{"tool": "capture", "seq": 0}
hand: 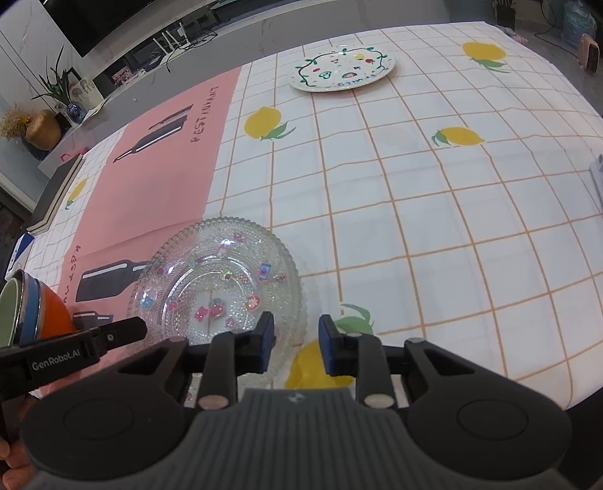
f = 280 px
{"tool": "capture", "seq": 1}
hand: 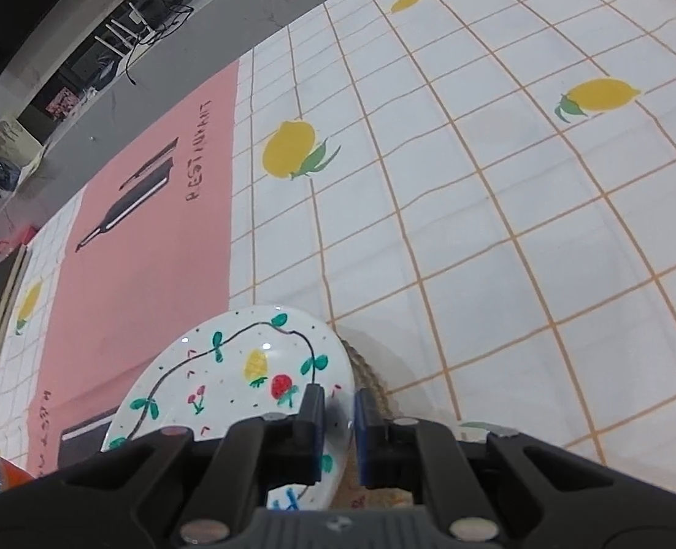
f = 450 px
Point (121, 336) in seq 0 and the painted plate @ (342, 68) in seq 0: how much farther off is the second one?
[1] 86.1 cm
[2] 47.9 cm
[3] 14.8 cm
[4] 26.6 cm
3
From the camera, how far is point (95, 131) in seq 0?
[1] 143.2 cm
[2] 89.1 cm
1
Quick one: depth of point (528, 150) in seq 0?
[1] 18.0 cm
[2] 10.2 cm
1
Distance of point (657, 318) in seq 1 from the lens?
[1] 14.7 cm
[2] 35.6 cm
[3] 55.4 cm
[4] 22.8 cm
1
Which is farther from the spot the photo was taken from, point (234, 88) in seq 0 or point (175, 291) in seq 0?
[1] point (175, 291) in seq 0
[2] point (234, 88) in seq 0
2
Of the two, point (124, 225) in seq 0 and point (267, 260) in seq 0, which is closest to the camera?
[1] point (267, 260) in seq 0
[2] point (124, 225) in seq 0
1
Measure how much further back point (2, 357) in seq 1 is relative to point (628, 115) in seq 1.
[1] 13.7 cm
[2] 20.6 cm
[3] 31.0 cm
3
